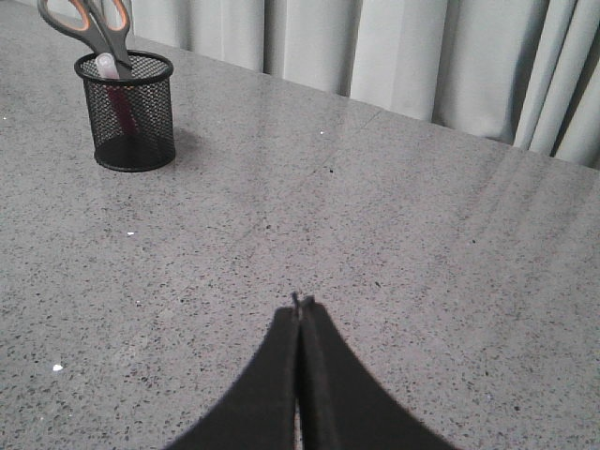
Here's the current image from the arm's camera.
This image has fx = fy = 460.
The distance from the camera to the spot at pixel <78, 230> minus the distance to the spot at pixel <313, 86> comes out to -361 mm.
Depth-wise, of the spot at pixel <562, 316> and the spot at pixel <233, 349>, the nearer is the spot at pixel <233, 349>.
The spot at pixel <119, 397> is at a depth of 272 mm.
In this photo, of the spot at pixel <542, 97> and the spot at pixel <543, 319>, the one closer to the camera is the spot at pixel <543, 319>.
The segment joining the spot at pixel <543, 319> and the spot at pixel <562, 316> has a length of 18 mm.
